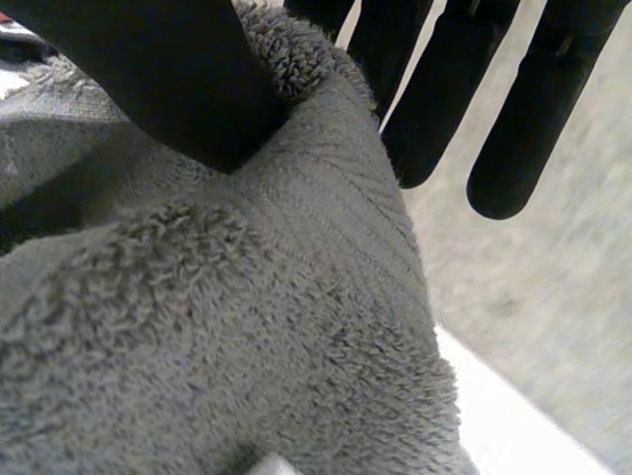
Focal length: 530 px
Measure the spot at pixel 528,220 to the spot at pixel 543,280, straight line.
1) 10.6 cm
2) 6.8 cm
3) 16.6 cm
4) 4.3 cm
2) 6.8 cm
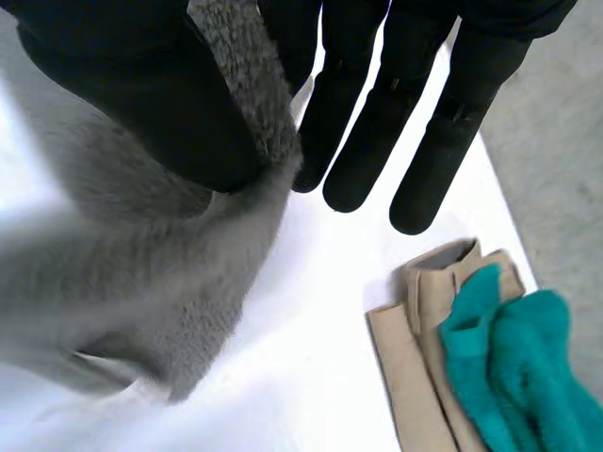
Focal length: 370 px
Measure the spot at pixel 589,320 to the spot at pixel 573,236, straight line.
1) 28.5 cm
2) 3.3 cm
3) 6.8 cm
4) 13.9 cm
4) 13.9 cm
